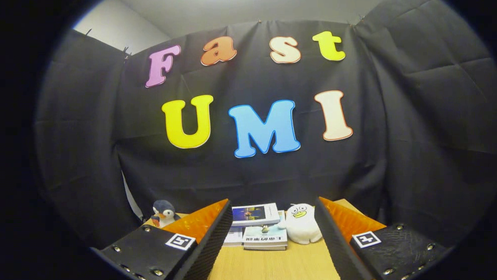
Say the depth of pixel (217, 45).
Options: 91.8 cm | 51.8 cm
91.8 cm
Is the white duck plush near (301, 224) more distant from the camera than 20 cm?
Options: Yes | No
Yes
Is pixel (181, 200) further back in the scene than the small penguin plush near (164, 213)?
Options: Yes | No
Yes
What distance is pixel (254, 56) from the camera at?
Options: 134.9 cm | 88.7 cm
88.7 cm
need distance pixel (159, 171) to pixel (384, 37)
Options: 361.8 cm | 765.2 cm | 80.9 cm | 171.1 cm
171.1 cm
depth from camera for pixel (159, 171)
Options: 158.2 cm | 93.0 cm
93.0 cm
